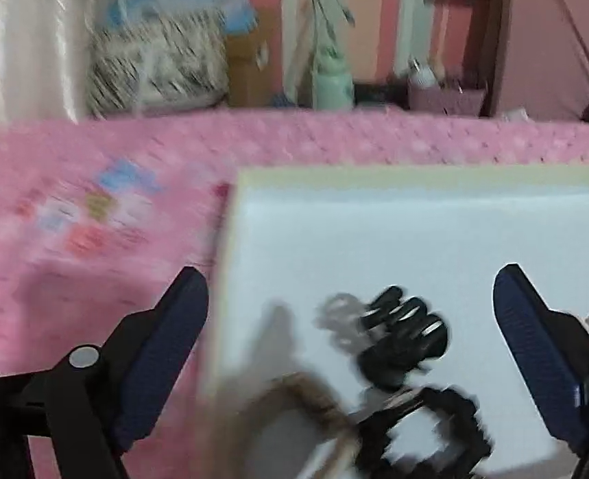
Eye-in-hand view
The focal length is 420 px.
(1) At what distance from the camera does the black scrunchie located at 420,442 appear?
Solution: 196 millimeters
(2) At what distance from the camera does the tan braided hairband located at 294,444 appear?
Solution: 200 millimeters
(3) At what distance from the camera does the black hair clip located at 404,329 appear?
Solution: 202 millimeters
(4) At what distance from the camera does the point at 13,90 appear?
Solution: 435 millimeters
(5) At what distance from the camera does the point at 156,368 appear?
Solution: 87 millimeters
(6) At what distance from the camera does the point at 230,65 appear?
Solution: 745 millimeters
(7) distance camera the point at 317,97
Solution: 996 millimeters
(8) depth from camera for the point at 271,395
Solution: 200 millimeters
